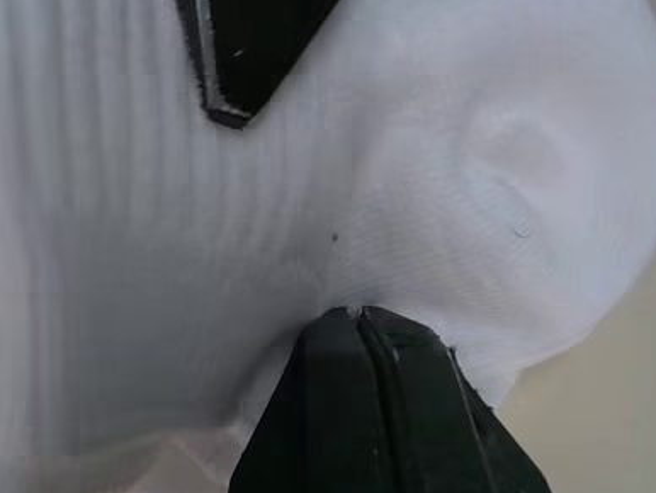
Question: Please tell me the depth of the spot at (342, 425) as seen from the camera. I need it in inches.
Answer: Approximately 2.5 inches.

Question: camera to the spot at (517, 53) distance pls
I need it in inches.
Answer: Around 3.9 inches.

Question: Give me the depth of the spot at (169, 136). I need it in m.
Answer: The depth is 0.063 metres.

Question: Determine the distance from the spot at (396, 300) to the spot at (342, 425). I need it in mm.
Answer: 31 millimetres or so.

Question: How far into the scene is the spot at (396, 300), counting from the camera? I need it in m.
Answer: Around 0.092 metres.

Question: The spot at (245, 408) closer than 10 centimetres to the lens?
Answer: Yes

